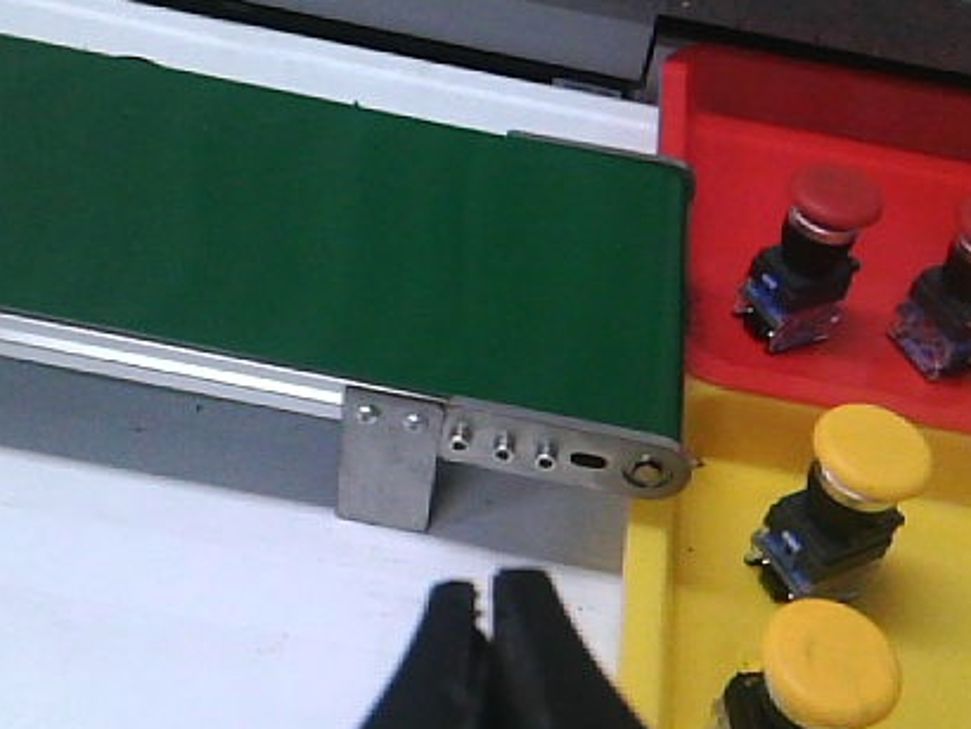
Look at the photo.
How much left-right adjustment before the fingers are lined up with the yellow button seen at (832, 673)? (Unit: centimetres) 8.9 cm right, more or less.
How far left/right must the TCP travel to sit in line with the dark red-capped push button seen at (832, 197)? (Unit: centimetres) I'd say 13.2 cm right.
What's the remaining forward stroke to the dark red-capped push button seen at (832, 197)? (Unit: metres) 0.351 m.
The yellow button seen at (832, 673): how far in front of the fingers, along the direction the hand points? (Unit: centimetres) 16.3 cm more.
